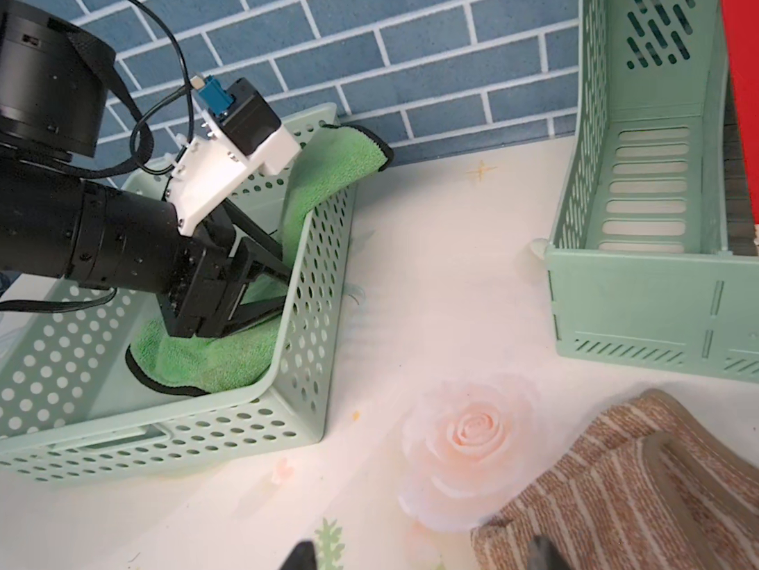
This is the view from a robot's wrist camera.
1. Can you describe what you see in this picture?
A black robot arm grips a green cloth in a pale green basket on a flower-patterned surface, with another green container and a brown striped cloth to the right and a blue brick-patterned wall behind.
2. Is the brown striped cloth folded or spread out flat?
Folded
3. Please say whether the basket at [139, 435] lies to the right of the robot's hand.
No
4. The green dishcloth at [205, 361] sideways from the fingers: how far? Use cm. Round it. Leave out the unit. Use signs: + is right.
-17
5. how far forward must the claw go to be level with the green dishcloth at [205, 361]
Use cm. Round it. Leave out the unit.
26
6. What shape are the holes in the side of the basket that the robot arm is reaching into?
Round or oval
